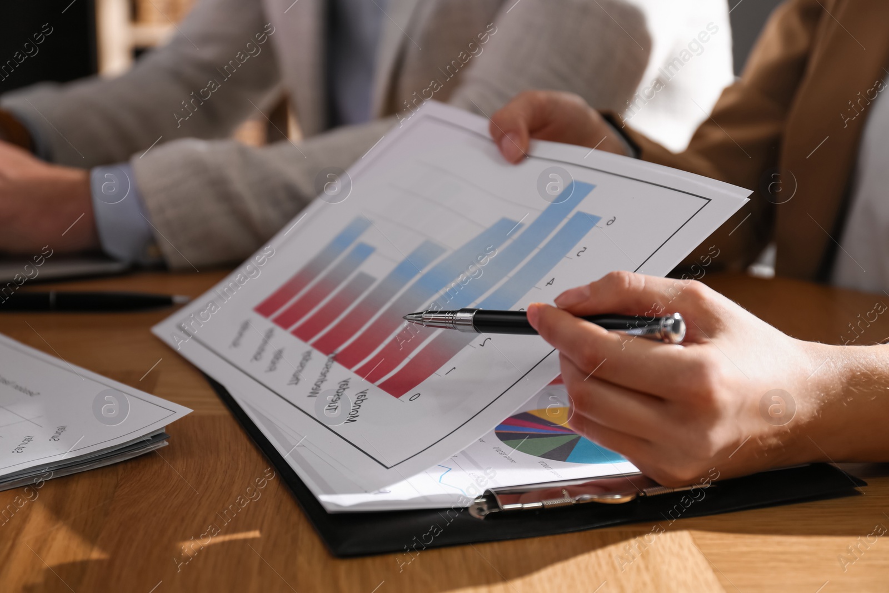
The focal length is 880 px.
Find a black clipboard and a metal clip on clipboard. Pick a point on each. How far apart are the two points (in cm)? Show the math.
Black clipboard: at (542, 521), depth ~ 36.9 cm
Metal clip on clipboard: at (567, 494), depth ~ 38.0 cm
Difference in the image plane ~ 1.5 cm
Depth difference = 38.0 - 36.9 = 1.1 cm
Total distance = sqrt(difference in the image plane**2 + depth difference**2) = sqrt(1.5**2 + 1.1**2) = 1.9 cm
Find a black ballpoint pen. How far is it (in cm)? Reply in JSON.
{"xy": [524, 327], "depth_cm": 41.0}
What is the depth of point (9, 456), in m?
0.395
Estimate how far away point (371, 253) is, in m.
0.565
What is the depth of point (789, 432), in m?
0.392
